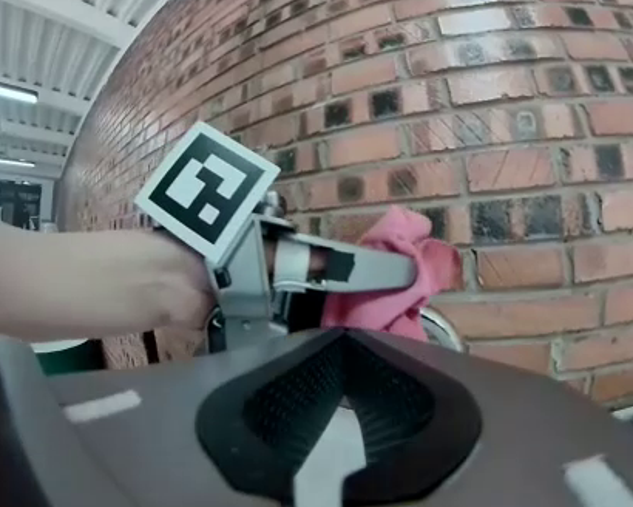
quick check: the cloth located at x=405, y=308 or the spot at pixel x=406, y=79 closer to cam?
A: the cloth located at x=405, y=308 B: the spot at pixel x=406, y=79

A

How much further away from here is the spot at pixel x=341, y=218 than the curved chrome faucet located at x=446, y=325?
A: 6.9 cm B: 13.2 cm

B

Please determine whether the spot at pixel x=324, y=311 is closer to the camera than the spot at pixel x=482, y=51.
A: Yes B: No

A

